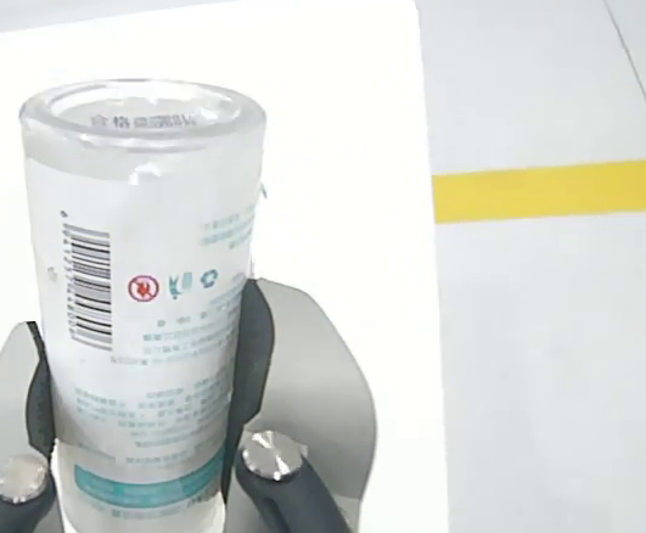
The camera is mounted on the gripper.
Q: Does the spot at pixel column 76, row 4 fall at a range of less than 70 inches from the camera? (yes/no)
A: yes
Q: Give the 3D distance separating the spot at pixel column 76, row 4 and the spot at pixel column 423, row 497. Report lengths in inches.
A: 59.8 inches
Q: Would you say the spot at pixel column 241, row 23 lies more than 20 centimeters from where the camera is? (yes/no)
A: yes
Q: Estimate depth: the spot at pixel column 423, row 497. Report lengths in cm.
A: 25.4 centimeters
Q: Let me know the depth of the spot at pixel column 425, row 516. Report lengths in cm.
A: 25.0 centimeters
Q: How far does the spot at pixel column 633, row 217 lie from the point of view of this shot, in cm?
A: 102.1 centimeters
